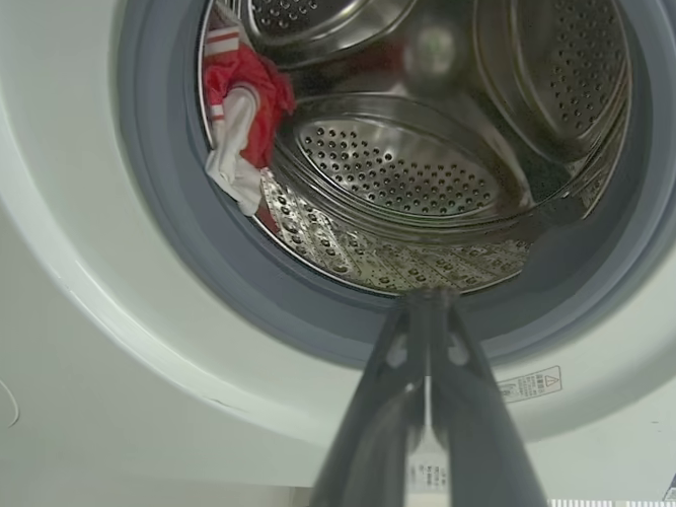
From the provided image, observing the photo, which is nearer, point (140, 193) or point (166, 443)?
point (140, 193)

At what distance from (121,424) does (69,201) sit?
0.662 ft

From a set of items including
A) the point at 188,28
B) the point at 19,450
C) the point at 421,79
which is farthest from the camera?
the point at 421,79

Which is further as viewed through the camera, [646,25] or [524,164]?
[524,164]

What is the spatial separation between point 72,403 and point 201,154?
238 mm

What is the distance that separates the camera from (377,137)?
705 millimetres

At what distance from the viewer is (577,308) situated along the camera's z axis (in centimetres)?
32.3

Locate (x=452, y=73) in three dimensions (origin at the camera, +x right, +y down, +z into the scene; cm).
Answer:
(14.5, -23.0, 63.3)

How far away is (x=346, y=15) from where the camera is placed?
0.63 m

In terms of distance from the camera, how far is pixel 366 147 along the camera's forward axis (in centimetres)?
71.6

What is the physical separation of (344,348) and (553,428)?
17.8 centimetres

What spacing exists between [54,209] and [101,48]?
0.391 feet

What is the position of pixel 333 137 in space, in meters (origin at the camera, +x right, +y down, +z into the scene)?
(-0.004, -0.161, 0.720)

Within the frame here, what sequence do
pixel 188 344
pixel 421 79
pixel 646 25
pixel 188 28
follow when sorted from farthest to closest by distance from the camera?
pixel 421 79 → pixel 188 344 → pixel 188 28 → pixel 646 25

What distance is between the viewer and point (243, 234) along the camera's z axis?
0.41 m

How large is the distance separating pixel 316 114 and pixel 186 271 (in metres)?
0.39

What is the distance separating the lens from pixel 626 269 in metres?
0.30

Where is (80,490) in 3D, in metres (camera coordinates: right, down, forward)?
(-0.351, 0.327, 0.745)

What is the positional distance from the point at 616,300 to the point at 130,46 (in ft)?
1.10

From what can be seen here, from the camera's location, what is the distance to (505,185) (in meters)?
0.70

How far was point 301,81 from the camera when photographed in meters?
0.68

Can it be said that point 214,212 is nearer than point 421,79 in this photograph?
Yes

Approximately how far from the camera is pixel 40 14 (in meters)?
0.31
